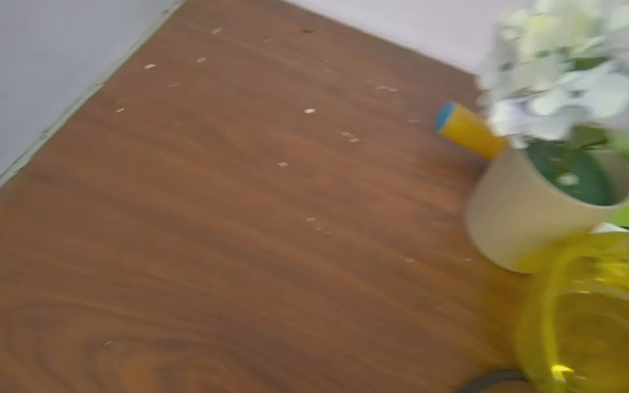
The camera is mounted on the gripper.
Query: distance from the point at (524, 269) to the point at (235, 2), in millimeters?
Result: 400
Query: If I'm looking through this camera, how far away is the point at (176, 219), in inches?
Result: 11.9
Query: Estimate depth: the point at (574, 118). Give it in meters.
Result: 0.237
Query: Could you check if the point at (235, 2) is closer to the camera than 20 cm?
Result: No.
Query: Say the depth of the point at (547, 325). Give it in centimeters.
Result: 24.2
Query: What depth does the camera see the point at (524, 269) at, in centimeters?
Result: 31.5
